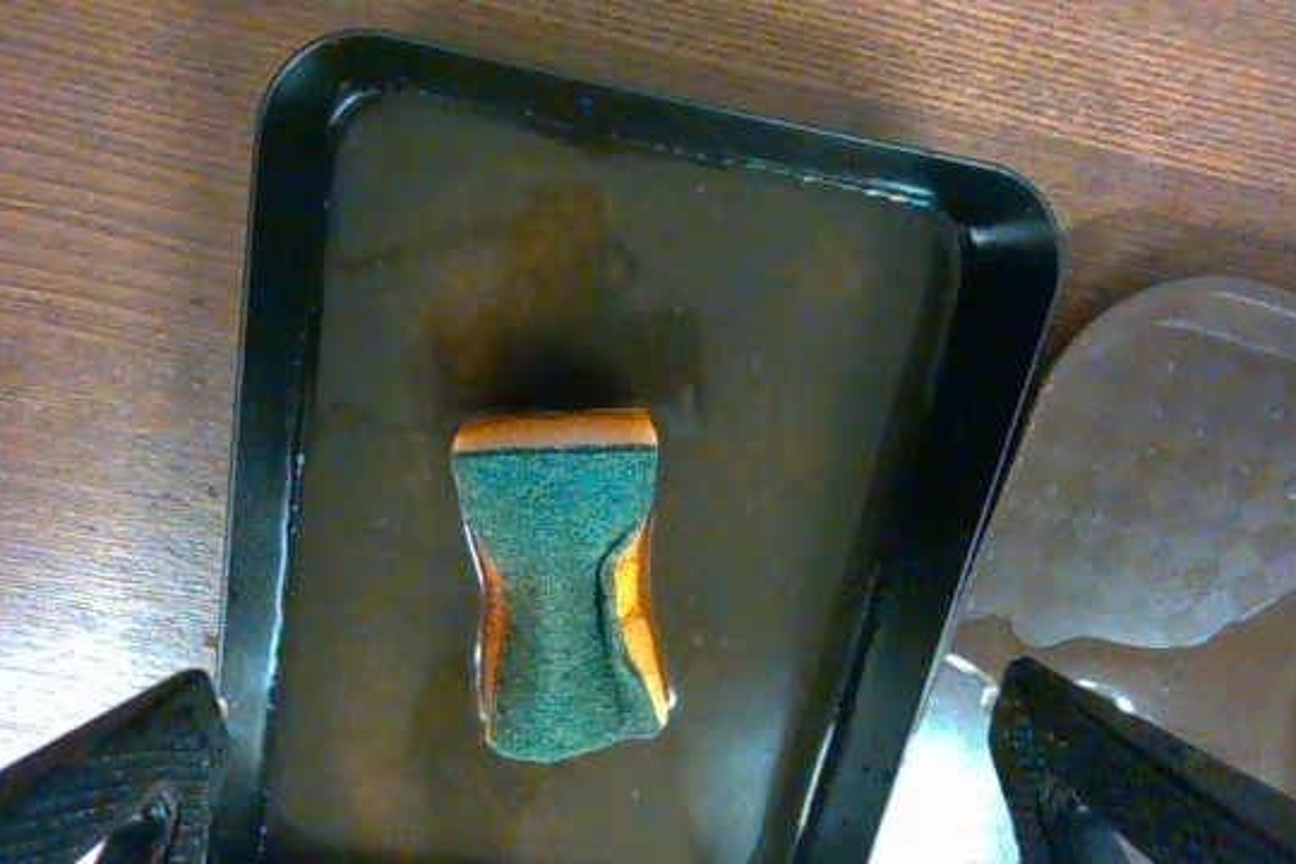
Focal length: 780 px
[INFO] camera range to the sponge: 0.210 meters.
[INFO] direct distance the sponge at (560, 589)–the black tray at (289, 361): 0.098 meters.
[INFO] the sponge width across: 0.046 meters.
